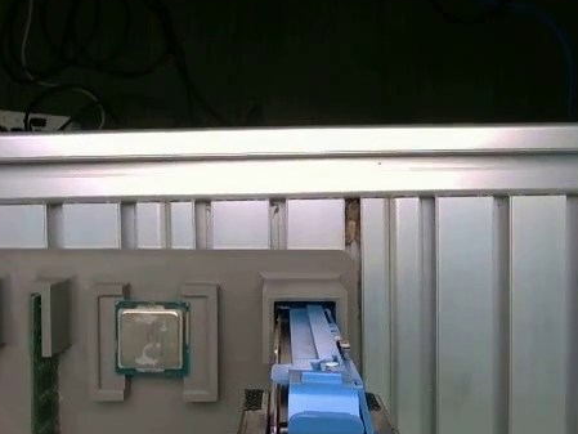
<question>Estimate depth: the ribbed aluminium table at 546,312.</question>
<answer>about 27.3 centimetres</answer>
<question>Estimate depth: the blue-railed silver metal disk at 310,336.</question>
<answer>about 18.9 centimetres</answer>
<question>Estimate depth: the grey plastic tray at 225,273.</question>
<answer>about 26.2 centimetres</answer>
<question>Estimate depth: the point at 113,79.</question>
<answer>about 107.2 centimetres</answer>
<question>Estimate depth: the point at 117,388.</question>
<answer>about 25.4 centimetres</answer>
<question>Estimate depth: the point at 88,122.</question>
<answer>about 107.1 centimetres</answer>
